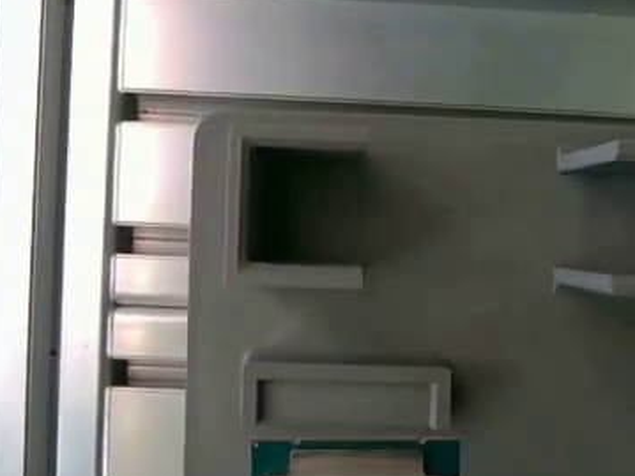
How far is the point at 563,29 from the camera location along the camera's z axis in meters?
0.210

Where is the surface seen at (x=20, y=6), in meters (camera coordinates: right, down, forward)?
(-0.088, -0.069, 0.207)

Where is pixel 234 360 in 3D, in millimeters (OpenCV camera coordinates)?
(-24, 35, 205)

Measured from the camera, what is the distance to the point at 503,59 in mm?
210

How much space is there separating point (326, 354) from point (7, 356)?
95mm

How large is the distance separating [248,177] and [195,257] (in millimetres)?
47

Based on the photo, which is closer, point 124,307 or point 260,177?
point 260,177

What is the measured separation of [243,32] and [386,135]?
53 mm

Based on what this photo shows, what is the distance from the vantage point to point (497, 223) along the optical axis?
8.10 inches

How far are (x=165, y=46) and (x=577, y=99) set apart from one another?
4.94 inches

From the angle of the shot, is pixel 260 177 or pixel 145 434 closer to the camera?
pixel 260 177

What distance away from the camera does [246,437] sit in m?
0.205

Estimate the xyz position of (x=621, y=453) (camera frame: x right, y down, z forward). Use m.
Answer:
(0.092, 0.065, 0.209)

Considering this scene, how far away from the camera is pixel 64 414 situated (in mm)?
212

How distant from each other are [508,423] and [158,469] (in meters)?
0.106

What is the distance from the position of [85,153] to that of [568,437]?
0.168 metres

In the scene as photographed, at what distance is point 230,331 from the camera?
8.07 inches

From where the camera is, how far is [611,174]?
20.2cm

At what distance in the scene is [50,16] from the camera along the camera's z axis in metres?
0.208

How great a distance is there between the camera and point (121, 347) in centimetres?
21.2
